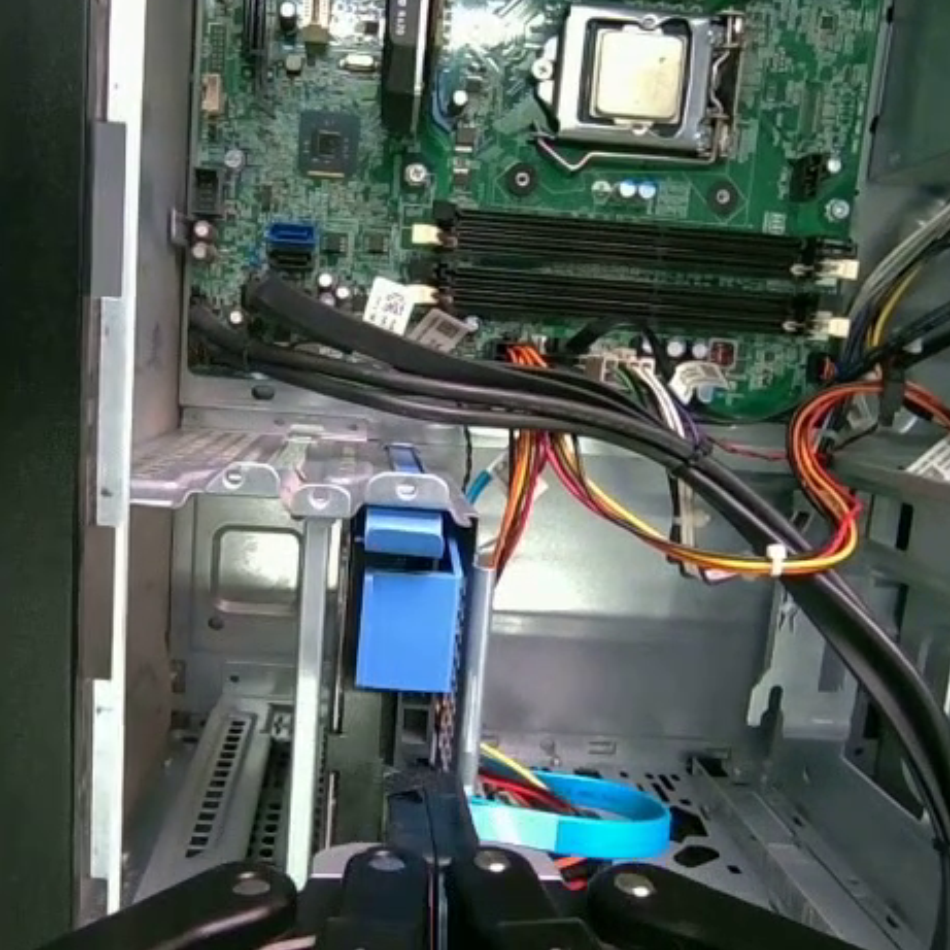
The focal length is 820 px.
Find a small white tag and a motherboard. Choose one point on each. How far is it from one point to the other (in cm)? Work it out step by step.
Small white tag: at (388, 308), depth ≈ 23.6 cm
Motherboard: at (571, 161), depth ≈ 30.0 cm
Gap in the image plane ≈ 9.6 cm
Depth gap = 30.0 - 23.6 = 6.4 cm
Distance = √(gap in the image plane² + depth gap²) = √(9.6² + 6.4²) = 11.5 cm
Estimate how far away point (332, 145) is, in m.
0.296
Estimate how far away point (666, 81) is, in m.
0.292
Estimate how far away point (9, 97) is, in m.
0.144
